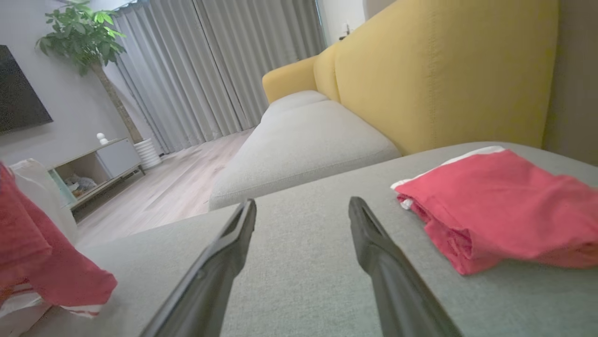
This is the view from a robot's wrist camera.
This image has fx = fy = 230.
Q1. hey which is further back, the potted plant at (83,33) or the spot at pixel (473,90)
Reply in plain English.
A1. Of the potted plant at (83,33) and the spot at pixel (473,90), the one sitting further away is the potted plant at (83,33).

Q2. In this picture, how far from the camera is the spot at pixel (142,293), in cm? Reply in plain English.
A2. The range from the camera to the spot at pixel (142,293) is 27.7 centimetres.

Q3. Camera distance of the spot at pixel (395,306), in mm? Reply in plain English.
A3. From the viewpoint of this photo, the spot at pixel (395,306) is 63 millimetres away.

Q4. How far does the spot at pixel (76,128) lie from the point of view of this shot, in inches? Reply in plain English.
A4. From where the picture was taken, the spot at pixel (76,128) is about 95.0 inches away.

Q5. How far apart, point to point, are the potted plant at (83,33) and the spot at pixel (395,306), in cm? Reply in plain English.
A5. Going straight from the potted plant at (83,33) to the spot at pixel (395,306) covers 362.5 centimetres.

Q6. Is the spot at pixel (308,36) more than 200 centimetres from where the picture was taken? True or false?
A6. True.

